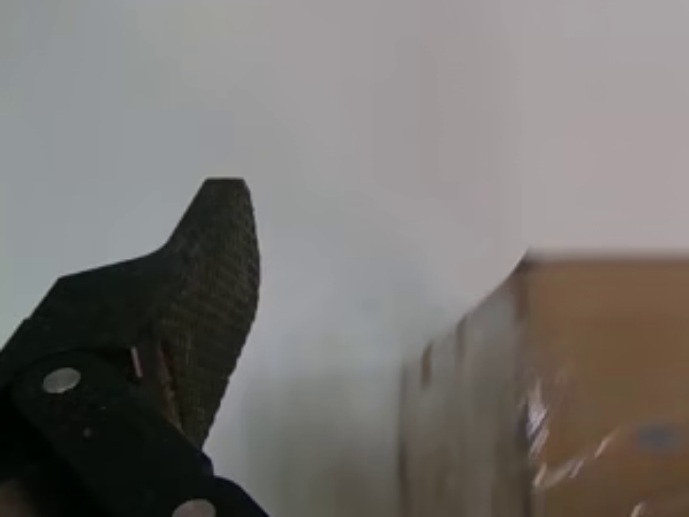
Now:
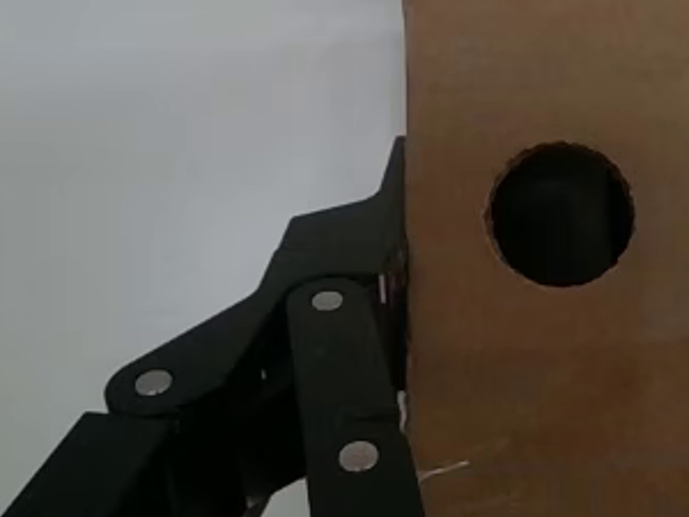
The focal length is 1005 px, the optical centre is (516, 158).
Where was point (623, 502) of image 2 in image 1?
out of view
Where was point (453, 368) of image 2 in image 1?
out of view
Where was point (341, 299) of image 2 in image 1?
on the gripper
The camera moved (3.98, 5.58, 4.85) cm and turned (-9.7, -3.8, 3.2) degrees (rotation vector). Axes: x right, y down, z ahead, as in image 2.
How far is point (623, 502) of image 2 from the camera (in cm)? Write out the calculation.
Match in image 1: out of view, so can't triangulate
Depth ≈ 13.3 cm
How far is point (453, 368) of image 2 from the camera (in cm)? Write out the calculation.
Match in image 1: out of view, so can't triangulate
Depth ≈ 13.4 cm
